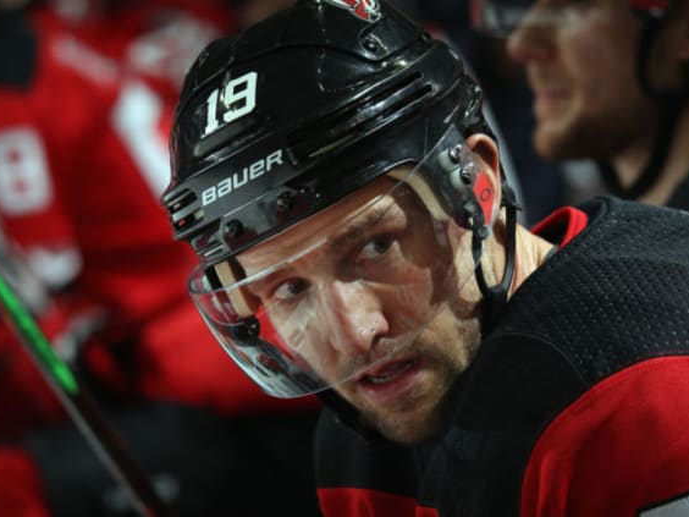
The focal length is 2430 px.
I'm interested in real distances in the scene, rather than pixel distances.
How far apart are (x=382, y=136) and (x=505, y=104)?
4.82 m

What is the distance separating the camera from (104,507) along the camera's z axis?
5044 mm

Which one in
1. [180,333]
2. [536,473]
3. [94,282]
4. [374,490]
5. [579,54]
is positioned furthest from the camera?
[94,282]

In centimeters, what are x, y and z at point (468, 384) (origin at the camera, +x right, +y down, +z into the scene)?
(14, 14, 275)

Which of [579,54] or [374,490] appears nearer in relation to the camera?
[374,490]

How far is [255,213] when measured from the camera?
9.18 ft

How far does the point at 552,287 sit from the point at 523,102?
15.9ft

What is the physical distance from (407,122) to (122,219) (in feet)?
13.7

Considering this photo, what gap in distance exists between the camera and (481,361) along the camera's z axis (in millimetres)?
2747

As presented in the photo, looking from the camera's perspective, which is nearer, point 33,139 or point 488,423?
point 488,423

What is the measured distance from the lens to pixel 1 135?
6.18m

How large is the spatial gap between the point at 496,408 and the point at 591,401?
0.62ft

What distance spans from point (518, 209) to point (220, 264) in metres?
0.38

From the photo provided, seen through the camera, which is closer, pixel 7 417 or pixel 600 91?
pixel 600 91

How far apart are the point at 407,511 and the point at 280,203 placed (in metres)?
0.56

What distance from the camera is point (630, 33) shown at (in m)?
4.64

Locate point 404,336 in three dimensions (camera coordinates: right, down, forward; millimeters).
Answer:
(71, 92, 2847)

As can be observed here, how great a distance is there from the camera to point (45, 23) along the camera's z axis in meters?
7.49

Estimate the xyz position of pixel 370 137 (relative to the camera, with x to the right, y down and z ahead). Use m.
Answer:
(0.03, -0.14, 2.75)

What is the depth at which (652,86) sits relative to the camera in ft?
15.3

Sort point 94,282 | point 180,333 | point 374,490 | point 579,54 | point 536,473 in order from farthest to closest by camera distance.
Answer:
point 94,282 > point 180,333 > point 579,54 > point 374,490 > point 536,473

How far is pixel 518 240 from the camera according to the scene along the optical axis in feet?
10.1

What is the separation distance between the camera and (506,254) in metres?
3.00
